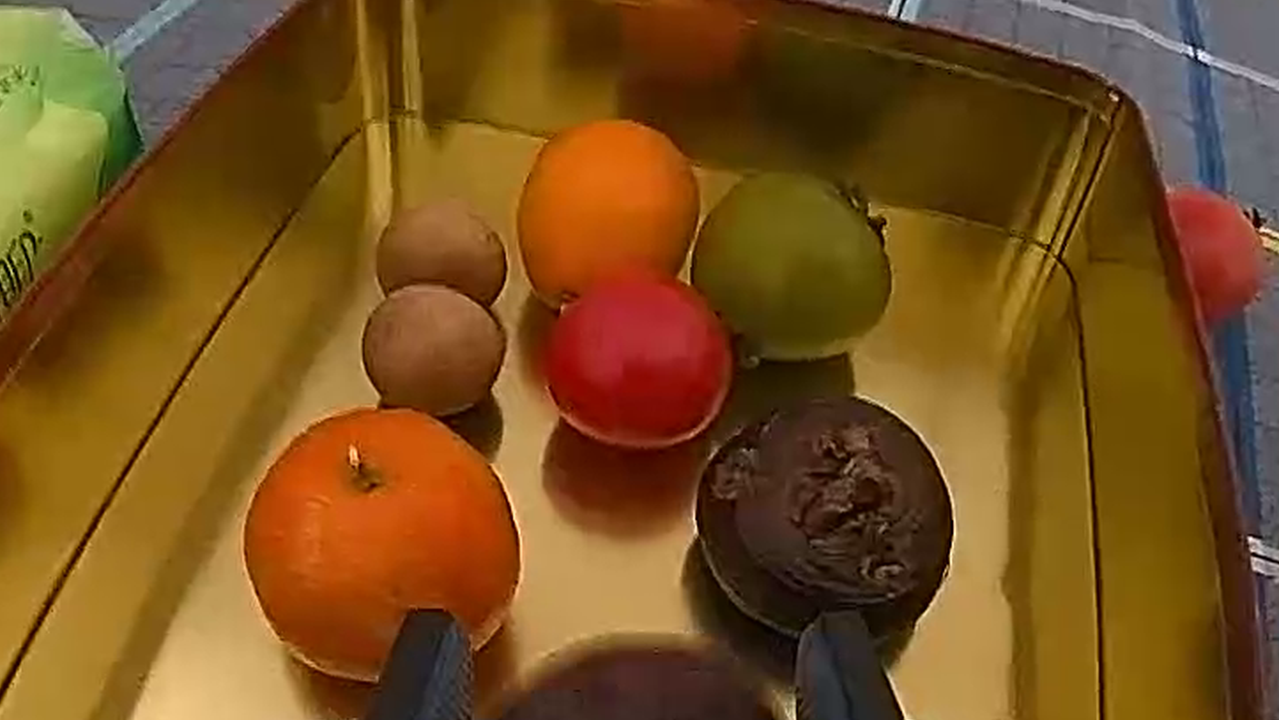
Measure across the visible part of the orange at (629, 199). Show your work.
True size ≈ 3.5 cm
Edges: (517, 227), (696, 183)
Size in pixels = √((696 − 517)² + (227 − 183)²) = 184 px
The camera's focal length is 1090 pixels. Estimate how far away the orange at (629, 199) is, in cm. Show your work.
Distance from the camera = focal length × true size / size in pixels = 1090 × 3.5 / 184 = 20.7 cm
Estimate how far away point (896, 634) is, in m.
0.178
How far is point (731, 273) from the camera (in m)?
0.198
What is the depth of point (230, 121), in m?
0.191
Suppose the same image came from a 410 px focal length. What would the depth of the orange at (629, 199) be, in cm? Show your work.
Distance from the camera = focal length × true size / size in pixels = 410 × 3.5 / 184 = 7.8 cm
